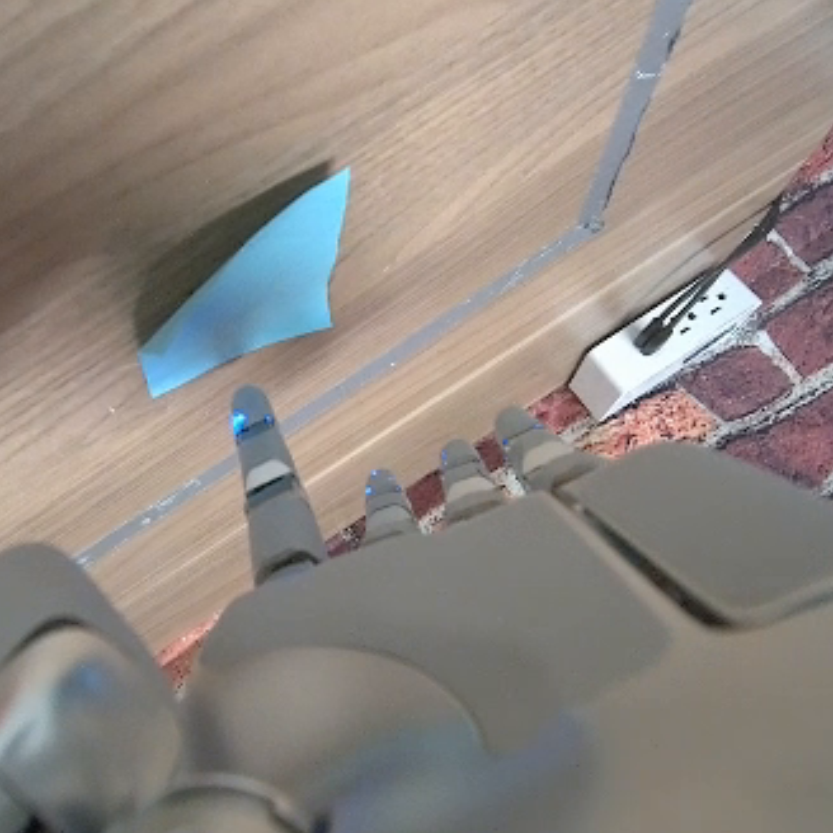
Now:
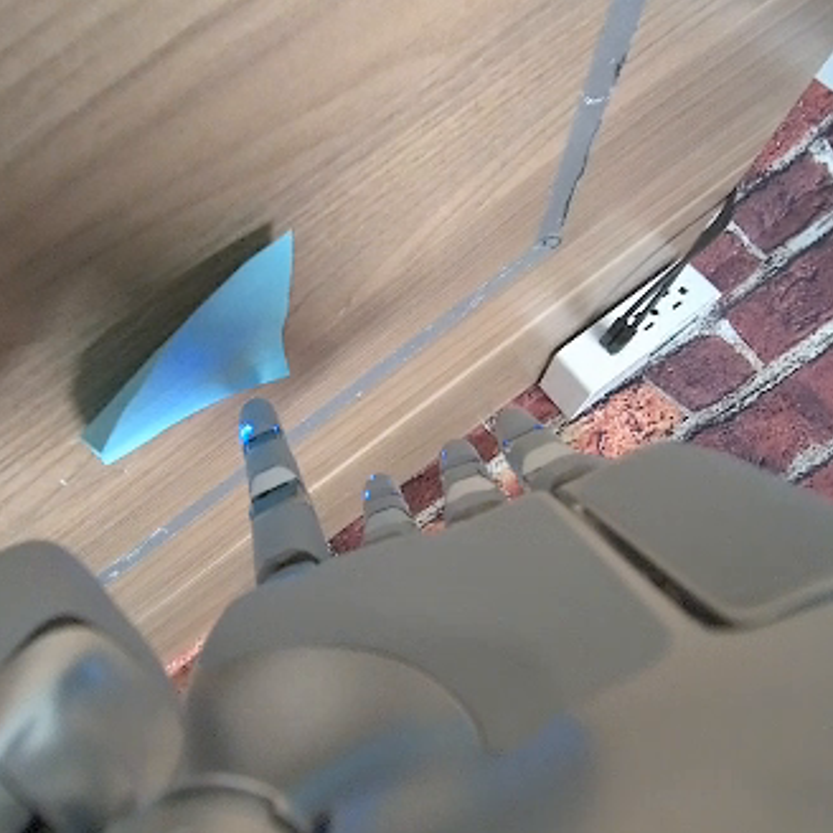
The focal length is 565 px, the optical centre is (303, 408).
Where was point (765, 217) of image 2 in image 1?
[811, 228]
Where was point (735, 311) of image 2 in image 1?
[774, 323]
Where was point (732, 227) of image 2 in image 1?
[775, 237]
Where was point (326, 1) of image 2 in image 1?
out of view
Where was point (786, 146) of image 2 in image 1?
out of view
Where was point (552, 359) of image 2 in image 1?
[584, 357]
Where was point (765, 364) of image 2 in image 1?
[803, 378]
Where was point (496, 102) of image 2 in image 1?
[551, 63]
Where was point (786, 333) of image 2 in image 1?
[826, 348]
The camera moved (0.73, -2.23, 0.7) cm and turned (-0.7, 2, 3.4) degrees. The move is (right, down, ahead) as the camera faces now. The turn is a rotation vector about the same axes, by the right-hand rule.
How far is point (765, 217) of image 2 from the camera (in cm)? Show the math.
In image 1: (811, 228)
Lens distortion: small, but non-square pixels can throw off triangulation
Depth: about 56.0 cm
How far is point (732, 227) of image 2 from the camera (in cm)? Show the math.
In image 1: (775, 237)
Lens distortion: small, but non-square pixels can throw off triangulation
Depth: about 57.5 cm
